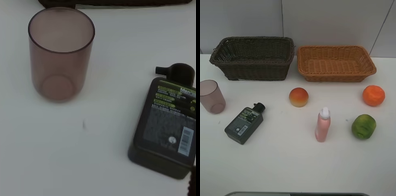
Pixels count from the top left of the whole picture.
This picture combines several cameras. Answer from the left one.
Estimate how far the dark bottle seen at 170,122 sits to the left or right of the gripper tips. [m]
Maybe 0.112 m to the right.

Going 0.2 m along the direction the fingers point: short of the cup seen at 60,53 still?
yes

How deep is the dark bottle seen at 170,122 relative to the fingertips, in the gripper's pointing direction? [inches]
Estimated 9.5 in.

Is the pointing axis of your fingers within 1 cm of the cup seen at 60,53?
no

